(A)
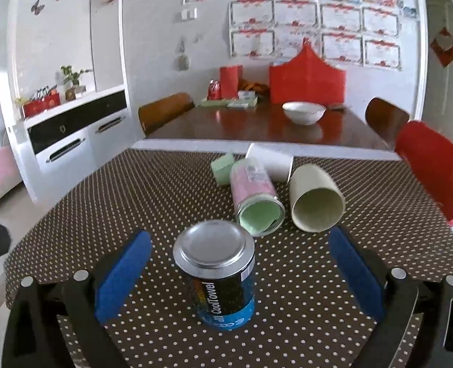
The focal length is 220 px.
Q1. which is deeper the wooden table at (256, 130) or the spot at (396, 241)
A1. The wooden table at (256, 130) is more distant.

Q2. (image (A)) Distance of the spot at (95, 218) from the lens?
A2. About 0.374 m from the camera.

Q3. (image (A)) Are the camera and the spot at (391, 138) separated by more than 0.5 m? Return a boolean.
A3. true

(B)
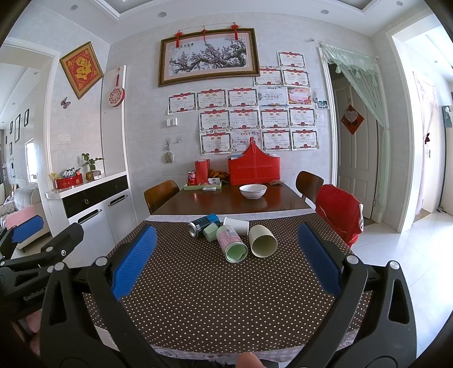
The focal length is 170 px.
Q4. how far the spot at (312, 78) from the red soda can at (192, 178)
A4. 1.518 m or so.

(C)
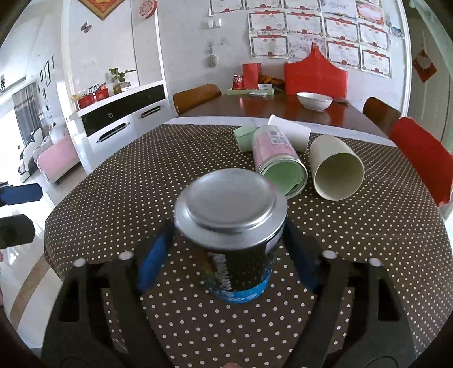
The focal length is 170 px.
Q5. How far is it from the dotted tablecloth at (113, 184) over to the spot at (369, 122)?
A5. roughly 0.906 m

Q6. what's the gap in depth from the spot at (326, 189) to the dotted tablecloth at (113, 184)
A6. Roughly 0.082 m farther from the camera.

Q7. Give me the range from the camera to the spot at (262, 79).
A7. Looks like 1.068 m.

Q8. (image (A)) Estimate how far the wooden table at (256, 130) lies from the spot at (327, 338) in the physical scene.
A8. roughly 0.651 m

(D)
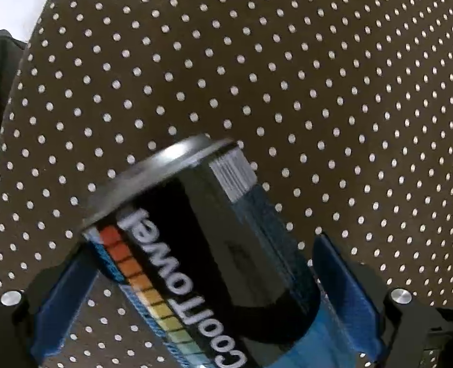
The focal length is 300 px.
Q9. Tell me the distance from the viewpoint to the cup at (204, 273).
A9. That's 0.077 m.

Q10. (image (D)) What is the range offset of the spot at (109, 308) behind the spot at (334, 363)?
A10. 0.050 m farther.

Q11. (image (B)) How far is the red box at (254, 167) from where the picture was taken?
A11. Depth: 1.379 m.

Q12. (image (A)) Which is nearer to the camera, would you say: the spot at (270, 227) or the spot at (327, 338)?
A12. Going with the spot at (327, 338).

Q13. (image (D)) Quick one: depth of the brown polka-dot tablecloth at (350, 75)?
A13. It's about 0.148 m away.

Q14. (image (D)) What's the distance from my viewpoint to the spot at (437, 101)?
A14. 0.157 m, roughly.

